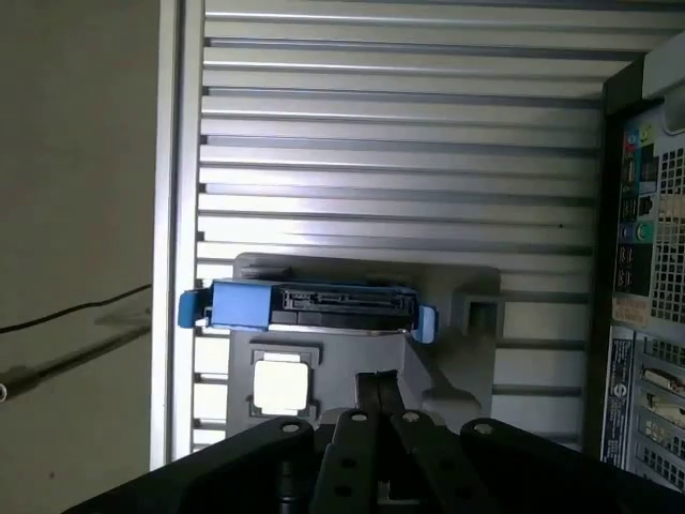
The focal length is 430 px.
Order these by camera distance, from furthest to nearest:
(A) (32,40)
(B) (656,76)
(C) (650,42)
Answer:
(A) (32,40)
(C) (650,42)
(B) (656,76)

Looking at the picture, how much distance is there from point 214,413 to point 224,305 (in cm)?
20.1

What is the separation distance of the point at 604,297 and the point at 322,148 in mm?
253

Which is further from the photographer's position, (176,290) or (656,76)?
(176,290)

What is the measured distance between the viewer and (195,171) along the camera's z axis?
0.350 meters

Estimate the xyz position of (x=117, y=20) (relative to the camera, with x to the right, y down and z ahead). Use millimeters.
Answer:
(-621, -669, 1159)

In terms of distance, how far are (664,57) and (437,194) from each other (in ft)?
0.539

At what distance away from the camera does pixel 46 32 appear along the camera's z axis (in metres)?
1.173

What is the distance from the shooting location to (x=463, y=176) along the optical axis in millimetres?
343

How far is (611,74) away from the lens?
338 millimetres

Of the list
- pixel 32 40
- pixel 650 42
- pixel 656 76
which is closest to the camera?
pixel 656 76

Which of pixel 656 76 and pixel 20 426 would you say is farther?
pixel 20 426

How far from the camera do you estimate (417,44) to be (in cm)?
34.1

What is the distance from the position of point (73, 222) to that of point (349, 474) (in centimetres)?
134.2

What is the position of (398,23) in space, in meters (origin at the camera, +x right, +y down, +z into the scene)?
(0.046, -0.195, 0.341)

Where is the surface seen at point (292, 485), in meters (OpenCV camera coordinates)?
(-0.012, 0.056, 0.107)

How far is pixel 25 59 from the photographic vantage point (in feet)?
3.871

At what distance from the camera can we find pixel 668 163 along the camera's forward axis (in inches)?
10.55

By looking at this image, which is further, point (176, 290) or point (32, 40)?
point (32, 40)

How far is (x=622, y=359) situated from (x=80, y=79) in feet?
4.590

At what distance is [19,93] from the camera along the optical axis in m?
1.184

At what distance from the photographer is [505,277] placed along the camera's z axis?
346 mm

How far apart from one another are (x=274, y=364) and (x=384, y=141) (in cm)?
19.9
